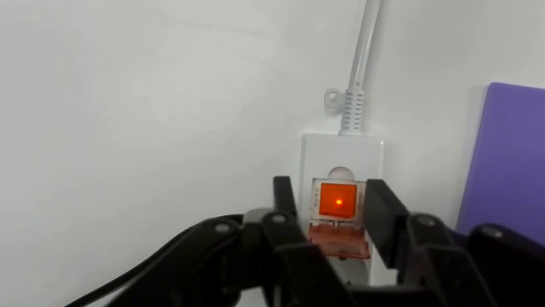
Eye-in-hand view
(1) Is the glowing square orange plastic switch at pixel (338, 200) more distant from the camera than 10 centimeters?
Solution: yes
(2) Between pixel (174, 166) and pixel (414, 276), which is further from where the shot was taken?
Solution: pixel (174, 166)
(3) Along the viewing direction, how far away is pixel (6, 239)? Round it.
Solution: about 29 centimeters
(4) whats closer to the camera pixel (149, 34) or pixel (365, 245)
Solution: pixel (365, 245)
